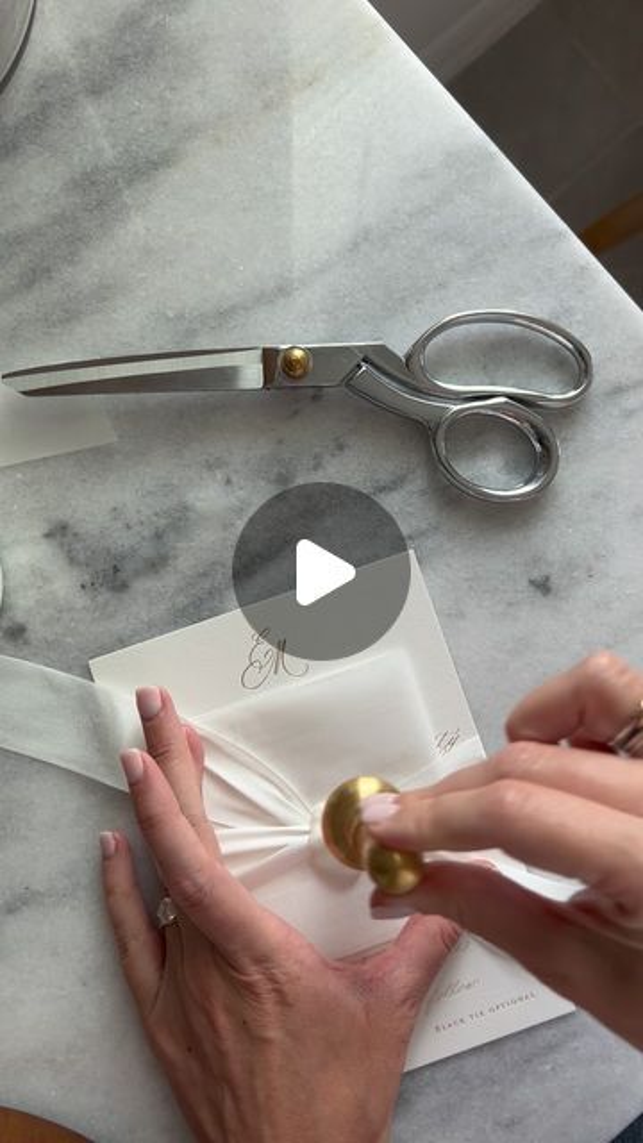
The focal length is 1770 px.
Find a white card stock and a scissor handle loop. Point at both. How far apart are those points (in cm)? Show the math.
White card stock: pixel (302, 765), depth ≈ 65.2 cm
Scissor handle loop: pixel (502, 390), depth ≈ 65.9 cm
Offset across the image ≈ 15.8 cm
Depth offset = 65.9 - 65.2 = 0.7 cm
Straight-line distance = √(offset across the image² + depth offset²) = √(15.8² + 0.7²) = 15.8 cm
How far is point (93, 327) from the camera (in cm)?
65.4
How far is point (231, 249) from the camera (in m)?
0.66
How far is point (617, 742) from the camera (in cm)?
54.8
